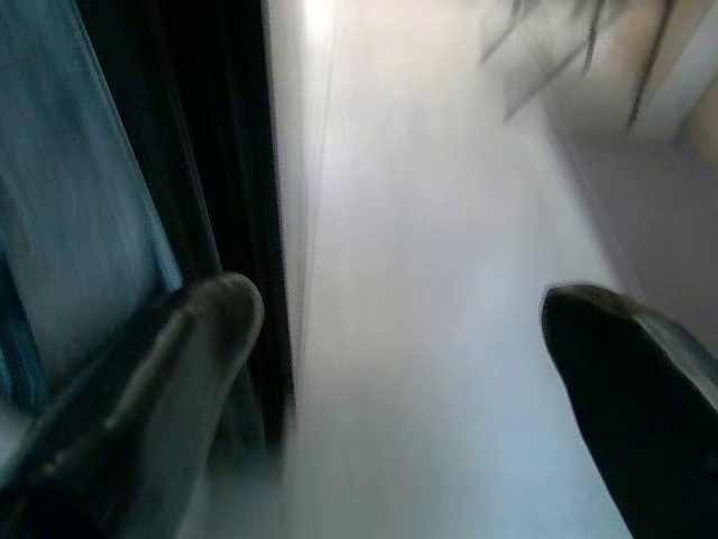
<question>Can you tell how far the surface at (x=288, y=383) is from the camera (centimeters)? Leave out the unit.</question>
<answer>69.7</answer>
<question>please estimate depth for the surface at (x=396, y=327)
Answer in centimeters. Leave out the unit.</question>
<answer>86.4</answer>
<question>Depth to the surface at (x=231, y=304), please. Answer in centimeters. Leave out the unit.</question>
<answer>9.1</answer>
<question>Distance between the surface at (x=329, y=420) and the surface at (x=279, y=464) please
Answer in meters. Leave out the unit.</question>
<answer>0.103</answer>
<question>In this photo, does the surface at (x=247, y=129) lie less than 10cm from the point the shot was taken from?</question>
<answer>no</answer>
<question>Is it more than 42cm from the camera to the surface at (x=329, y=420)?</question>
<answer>yes</answer>
